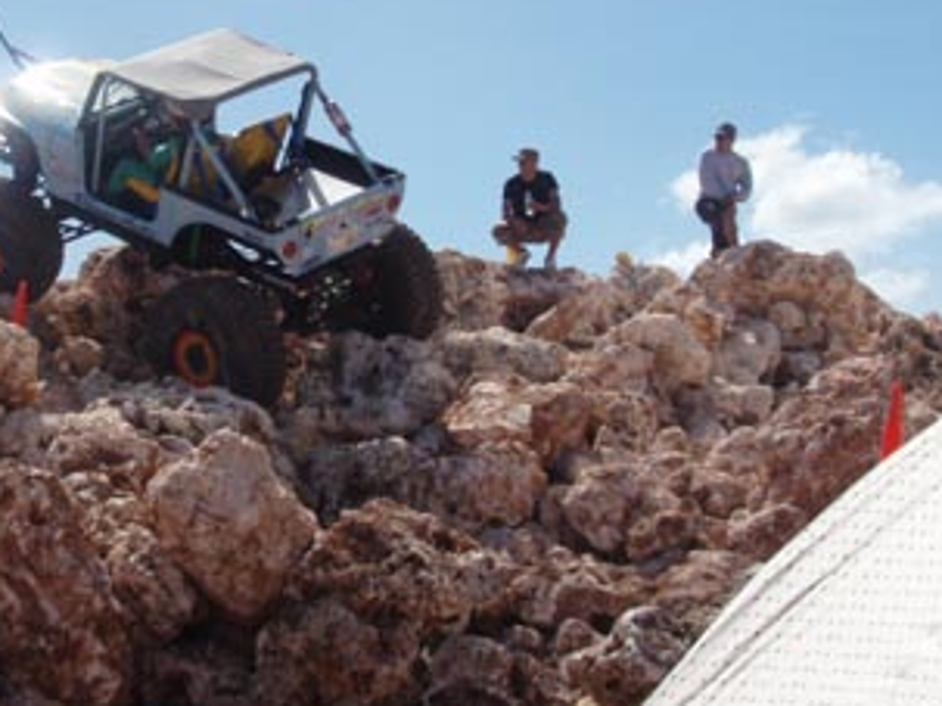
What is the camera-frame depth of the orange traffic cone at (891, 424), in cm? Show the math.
Edges: (898, 380), (891, 455)
Physical size across the view ≈ 28.8 cm
Apparent size = √((898 - 891)² + (455 - 380)²) = 75 px
Focal length ≈ 1910 px
Distance = focal length · physical size / apparent size = 1910 · 28.8 / 75 = 733.4 cm
